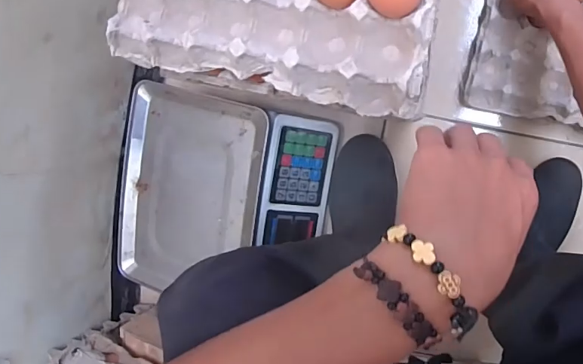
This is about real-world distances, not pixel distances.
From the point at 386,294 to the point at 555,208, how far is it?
52.0 cm

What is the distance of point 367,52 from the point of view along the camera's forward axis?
0.36 metres

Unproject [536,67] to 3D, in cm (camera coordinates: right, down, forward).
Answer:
(33.3, -15.0, 55.7)

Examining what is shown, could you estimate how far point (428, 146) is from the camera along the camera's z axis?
0.26 meters

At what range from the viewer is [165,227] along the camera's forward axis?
2.360 feet

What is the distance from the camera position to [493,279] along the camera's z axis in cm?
20.5

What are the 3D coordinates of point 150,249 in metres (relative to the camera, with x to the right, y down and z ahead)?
(-0.232, 0.117, 0.730)

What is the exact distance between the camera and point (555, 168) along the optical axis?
61.0cm

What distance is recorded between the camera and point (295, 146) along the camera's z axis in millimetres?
681

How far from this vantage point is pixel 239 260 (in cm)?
32.6

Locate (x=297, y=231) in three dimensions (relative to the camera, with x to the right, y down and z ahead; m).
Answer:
(0.007, 0.077, 0.720)

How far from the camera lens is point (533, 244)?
563 millimetres

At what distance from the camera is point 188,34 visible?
0.37 metres
